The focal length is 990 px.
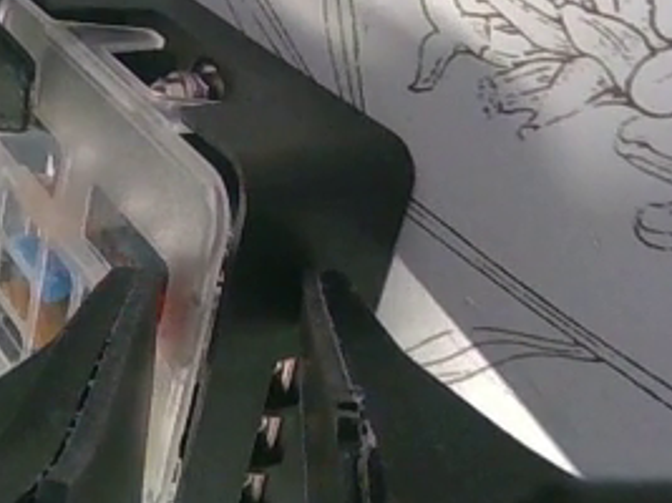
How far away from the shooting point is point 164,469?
0.15m

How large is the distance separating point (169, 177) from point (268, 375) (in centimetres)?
3.5

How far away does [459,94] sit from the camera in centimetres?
14.6

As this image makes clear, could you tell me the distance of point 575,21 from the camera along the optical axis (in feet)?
0.42

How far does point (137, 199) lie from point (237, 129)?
2.0cm

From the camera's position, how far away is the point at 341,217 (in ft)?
0.49

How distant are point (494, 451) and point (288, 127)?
0.08m

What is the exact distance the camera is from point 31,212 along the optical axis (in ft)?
0.61

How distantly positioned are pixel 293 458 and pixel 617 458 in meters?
0.06

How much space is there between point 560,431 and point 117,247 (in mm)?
73

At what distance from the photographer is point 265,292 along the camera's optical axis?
0.472 feet

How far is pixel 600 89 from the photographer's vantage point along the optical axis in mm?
128

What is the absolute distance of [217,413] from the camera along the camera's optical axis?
0.15 meters

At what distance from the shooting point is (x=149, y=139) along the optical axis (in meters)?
0.15

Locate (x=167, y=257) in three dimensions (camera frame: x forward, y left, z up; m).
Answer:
(0.147, 0.025, -0.001)

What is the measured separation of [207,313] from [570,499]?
10.3 cm

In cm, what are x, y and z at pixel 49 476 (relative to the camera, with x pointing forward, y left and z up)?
(7.2, 2.1, -1.6)

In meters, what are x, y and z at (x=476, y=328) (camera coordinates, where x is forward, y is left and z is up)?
(0.151, -0.021, -0.011)
